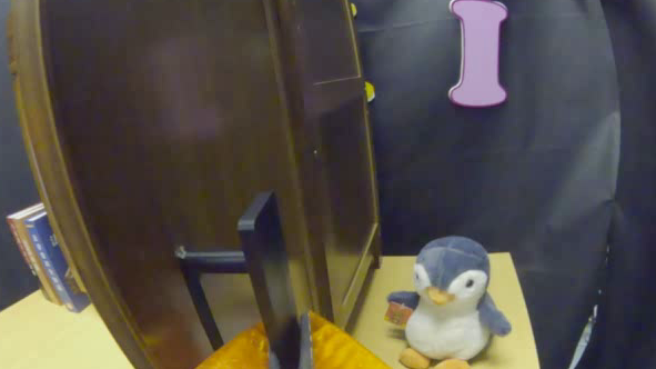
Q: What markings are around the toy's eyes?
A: There are white patches around its eyes.
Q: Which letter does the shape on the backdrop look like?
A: It looks like a capital letter I.
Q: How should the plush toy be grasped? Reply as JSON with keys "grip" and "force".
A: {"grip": "around the body", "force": "gentle"}
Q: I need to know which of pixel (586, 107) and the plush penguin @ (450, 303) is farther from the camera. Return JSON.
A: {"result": "pixel (586, 107)"}
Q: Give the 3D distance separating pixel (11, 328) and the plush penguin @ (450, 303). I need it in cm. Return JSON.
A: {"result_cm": 98.4}
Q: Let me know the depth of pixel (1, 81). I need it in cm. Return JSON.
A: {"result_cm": 67.0}
